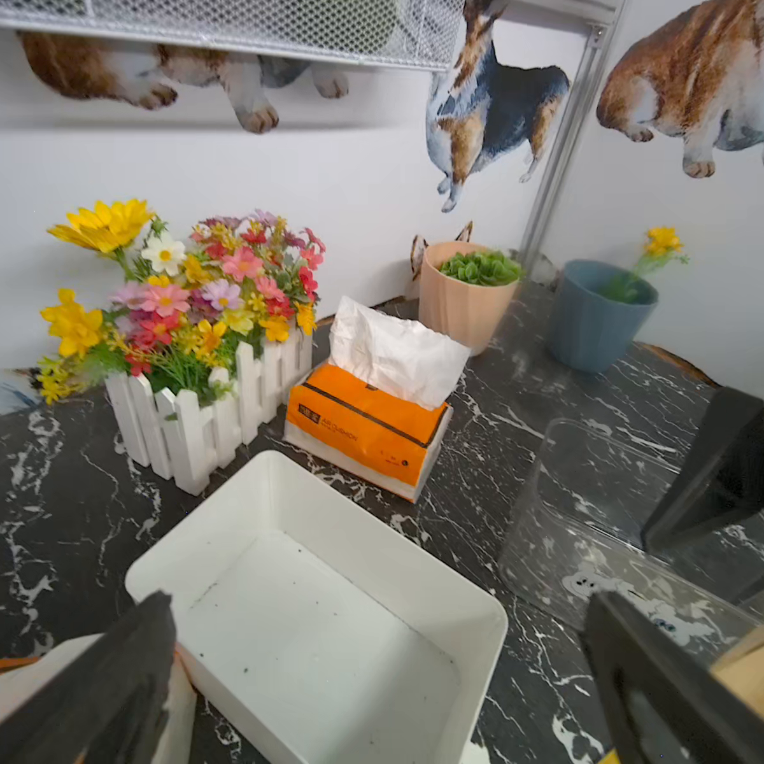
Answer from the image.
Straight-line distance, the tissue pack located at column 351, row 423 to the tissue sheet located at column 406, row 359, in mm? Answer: Around 81 millimeters.
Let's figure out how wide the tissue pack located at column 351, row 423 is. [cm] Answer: Around 8.7 centimeters.
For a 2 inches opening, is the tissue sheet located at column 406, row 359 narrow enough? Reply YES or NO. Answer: NO.
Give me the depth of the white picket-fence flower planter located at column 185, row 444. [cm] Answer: Around 36.6 centimeters.
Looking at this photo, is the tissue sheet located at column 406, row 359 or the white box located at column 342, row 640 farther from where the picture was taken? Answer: The tissue sheet.
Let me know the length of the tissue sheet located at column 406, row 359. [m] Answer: Around 0.137 meters.
